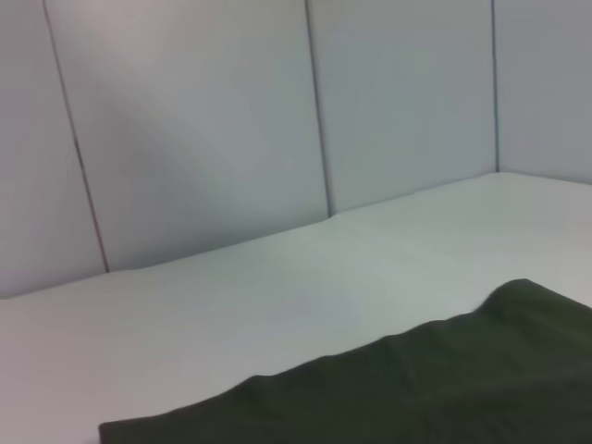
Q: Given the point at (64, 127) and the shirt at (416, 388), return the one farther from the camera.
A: point at (64, 127)
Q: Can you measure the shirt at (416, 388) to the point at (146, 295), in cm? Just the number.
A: 42.0
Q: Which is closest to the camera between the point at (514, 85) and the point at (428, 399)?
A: point at (428, 399)
